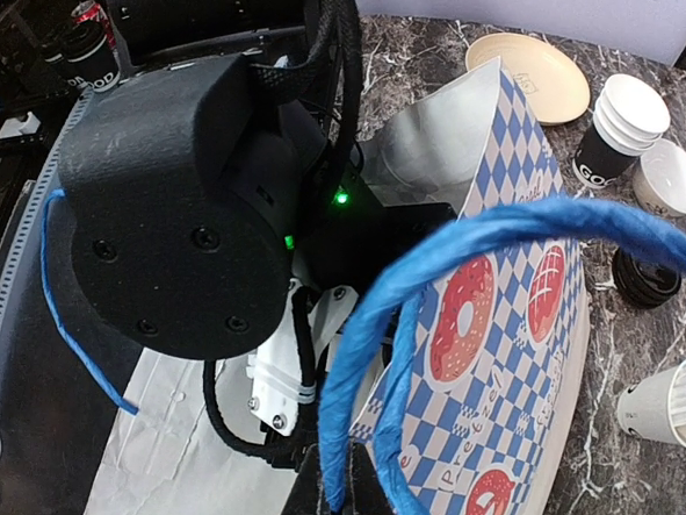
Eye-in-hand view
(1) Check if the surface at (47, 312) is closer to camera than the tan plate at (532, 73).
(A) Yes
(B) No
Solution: (A)
